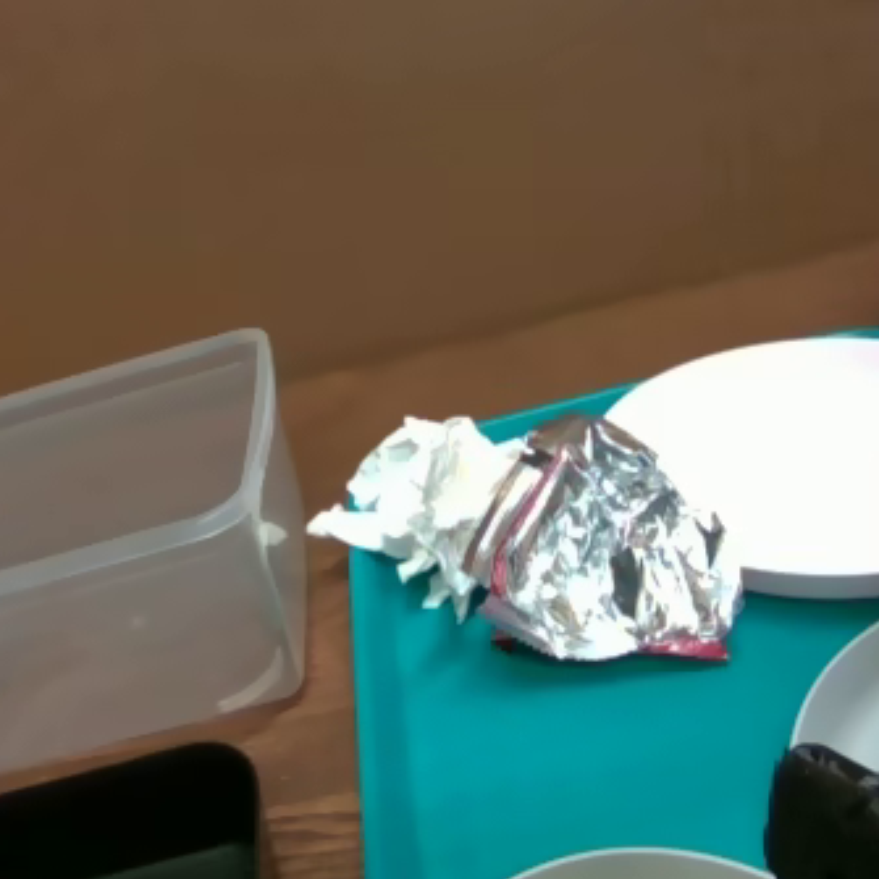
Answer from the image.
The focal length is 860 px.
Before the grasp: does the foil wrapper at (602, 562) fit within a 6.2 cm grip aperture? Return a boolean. False
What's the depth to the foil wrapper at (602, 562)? Roughly 304 mm
